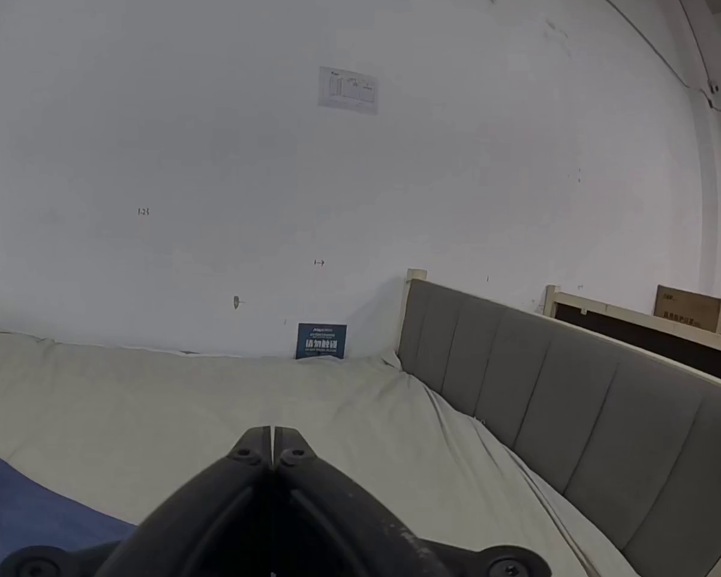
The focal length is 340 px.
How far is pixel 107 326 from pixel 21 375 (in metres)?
0.413

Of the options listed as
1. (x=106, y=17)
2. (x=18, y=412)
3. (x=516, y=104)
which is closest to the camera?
(x=18, y=412)

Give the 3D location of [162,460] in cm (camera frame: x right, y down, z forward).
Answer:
(-32.5, 30.7, 47.1)

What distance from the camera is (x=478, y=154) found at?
1.324m

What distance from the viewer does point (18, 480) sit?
0.277 m

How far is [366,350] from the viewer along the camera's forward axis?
1.278 metres

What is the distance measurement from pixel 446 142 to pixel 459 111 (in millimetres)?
164

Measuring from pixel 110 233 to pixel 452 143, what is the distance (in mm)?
1315

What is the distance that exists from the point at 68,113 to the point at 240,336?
1.033m

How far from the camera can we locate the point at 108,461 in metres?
0.417

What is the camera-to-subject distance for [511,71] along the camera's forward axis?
134.0 cm

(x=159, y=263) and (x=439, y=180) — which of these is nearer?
(x=159, y=263)

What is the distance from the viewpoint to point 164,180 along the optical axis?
3.087 ft

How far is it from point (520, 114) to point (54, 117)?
193.7 centimetres

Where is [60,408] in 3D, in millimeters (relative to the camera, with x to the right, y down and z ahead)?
(-615, 269, 495)

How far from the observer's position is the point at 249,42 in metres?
0.954

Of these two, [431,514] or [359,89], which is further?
[359,89]

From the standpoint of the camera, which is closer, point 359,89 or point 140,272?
point 140,272

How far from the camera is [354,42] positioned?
1081mm

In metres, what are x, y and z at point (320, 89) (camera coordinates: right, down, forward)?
(-0.112, -0.699, 1.068)

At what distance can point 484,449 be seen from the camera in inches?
24.59

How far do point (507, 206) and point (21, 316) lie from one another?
2.018 meters

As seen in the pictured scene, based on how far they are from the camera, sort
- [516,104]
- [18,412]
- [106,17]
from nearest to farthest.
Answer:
[18,412]
[106,17]
[516,104]
